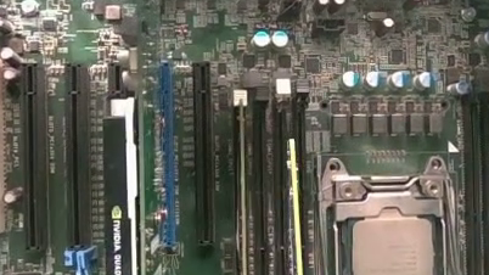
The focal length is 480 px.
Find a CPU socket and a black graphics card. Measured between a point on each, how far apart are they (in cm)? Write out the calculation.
CPU socket: pixel (394, 261), depth ≈ 25.0 cm
Black graphics card: pixel (124, 224), depth ≈ 17.3 cm
Difference in the image plane ≈ 12.0 cm
Depth difference = 25.0 − 17.3 = 7.7 cm
Straight-line distance = √(difference in the image plane² + depth difference²) = √(12.0² + 7.7²) = 14.3 cm
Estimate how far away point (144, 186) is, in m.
0.17
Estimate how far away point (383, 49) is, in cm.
25.8
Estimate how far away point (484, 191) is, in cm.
26.2
